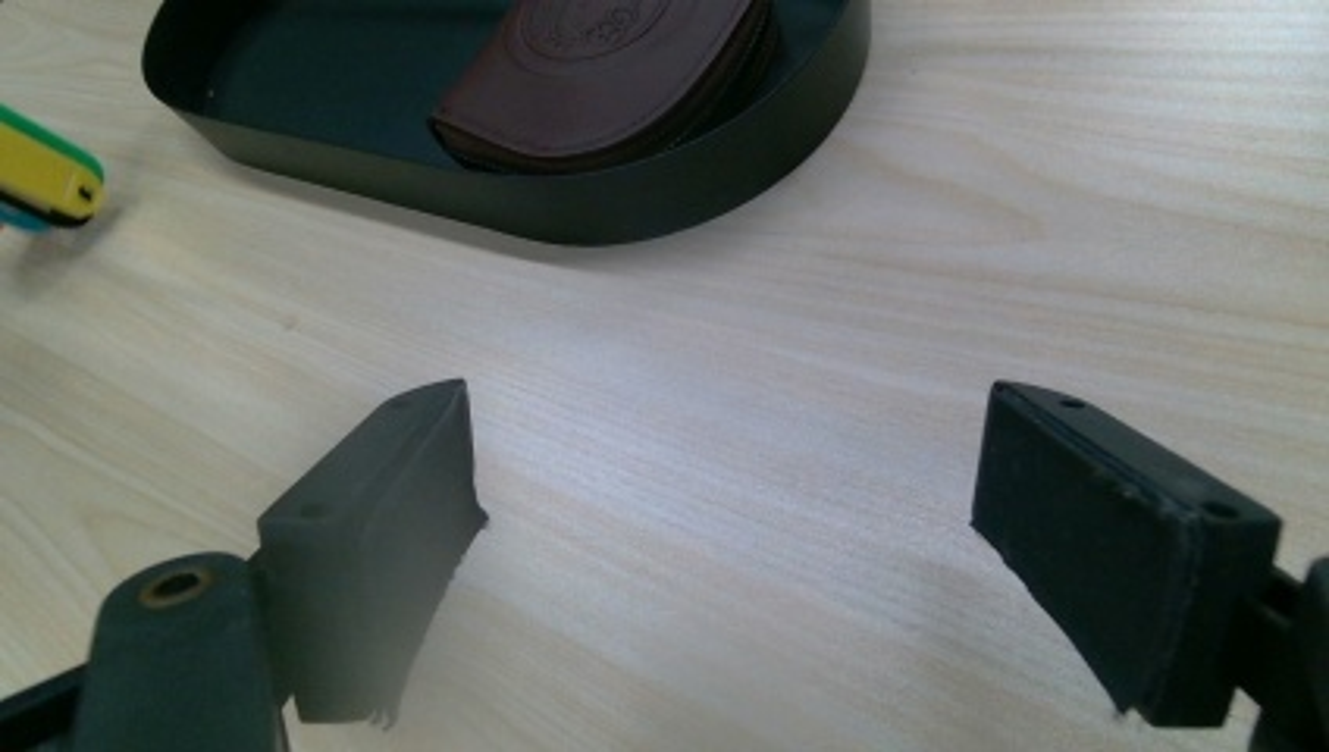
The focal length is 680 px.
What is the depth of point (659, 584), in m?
0.152
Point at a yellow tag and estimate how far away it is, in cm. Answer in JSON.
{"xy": [48, 173], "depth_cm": 24.7}
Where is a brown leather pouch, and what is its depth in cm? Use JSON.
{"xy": [606, 79], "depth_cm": 18.7}
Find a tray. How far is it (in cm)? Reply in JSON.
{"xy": [628, 195], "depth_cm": 17.9}
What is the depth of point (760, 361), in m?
0.170
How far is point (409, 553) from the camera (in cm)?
7.9
